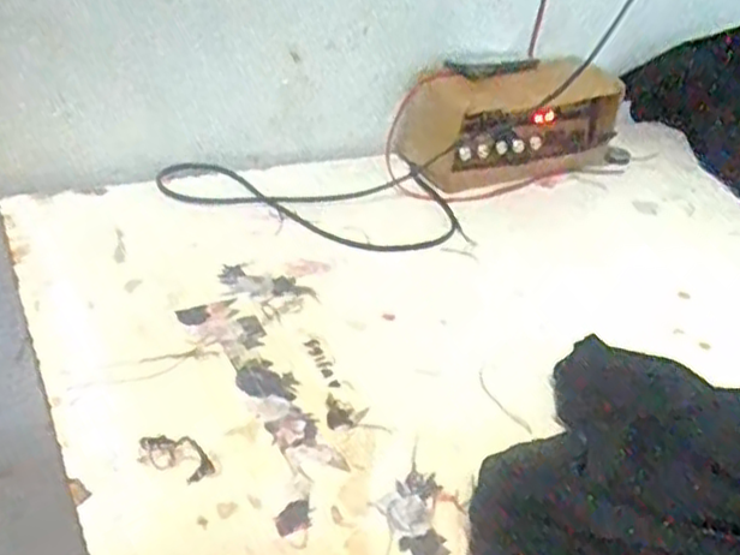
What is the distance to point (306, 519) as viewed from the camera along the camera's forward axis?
40.6 centimetres

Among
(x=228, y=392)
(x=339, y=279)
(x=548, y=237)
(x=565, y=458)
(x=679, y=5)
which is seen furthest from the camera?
(x=679, y=5)

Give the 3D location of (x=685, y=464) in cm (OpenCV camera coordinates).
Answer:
(15.3, 9.1, 39.8)

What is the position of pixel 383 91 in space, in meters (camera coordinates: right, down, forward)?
(0.012, -0.157, 0.702)

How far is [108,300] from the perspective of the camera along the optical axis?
52.4 centimetres

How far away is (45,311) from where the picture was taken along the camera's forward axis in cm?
52.0

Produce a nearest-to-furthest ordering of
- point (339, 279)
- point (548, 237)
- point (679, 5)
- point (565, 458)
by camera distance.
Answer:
point (565, 458), point (339, 279), point (548, 237), point (679, 5)

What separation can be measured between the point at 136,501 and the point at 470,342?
220mm

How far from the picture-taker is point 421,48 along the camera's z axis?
692mm

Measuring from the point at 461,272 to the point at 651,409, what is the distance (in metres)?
0.196

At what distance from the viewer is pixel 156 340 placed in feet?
1.650

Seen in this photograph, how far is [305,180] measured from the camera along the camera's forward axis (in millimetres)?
685

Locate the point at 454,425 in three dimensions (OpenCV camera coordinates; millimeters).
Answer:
(47, 83, 464)

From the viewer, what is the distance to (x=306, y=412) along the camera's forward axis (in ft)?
1.521

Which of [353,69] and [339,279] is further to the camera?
[353,69]

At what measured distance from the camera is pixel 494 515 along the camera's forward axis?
39.4 centimetres

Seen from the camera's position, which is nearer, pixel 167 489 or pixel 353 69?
pixel 167 489

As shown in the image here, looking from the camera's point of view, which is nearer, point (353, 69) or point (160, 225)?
point (160, 225)

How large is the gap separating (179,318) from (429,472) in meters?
0.189

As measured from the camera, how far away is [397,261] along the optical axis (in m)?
0.594

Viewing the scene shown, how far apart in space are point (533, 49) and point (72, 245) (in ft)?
1.403

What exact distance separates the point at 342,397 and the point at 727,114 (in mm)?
523

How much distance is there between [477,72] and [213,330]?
321 millimetres
